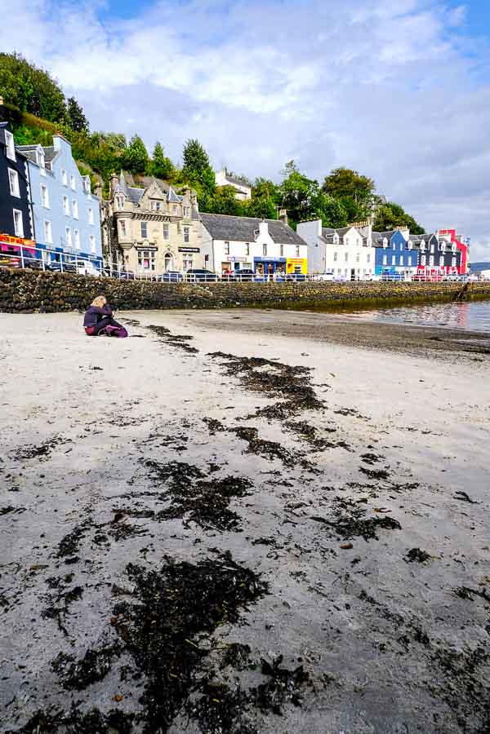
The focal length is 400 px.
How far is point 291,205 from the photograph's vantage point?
72.3 metres

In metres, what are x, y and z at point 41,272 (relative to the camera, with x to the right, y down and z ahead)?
(-9.65, -4.47, 18.80)

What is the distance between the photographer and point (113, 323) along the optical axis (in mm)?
10008

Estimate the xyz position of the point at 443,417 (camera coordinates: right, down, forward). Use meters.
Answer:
(2.44, 0.62, 4.90)

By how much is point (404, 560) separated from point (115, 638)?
1617mm

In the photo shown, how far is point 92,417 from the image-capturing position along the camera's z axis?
4.45 metres

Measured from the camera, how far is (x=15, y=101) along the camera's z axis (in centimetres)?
5919

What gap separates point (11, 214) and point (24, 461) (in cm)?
3077

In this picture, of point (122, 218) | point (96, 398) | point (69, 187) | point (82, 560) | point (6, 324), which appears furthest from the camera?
point (122, 218)

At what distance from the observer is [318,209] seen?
71.8 metres

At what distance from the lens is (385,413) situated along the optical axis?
4.96 meters

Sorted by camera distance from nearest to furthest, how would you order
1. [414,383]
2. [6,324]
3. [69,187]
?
1. [414,383]
2. [6,324]
3. [69,187]

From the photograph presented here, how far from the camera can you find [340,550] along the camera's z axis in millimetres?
2393

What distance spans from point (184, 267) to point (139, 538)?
48938 mm

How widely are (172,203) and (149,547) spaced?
165 feet

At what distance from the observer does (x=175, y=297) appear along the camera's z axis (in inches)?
1121

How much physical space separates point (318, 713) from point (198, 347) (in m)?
8.24

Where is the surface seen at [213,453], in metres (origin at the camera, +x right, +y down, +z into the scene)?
(-0.29, 0.80, 3.65)

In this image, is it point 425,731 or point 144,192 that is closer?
point 425,731

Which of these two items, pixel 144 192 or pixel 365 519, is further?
pixel 144 192

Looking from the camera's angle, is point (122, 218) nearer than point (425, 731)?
No

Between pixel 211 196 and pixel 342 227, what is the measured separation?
25.4 metres

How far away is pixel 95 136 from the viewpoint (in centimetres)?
7212
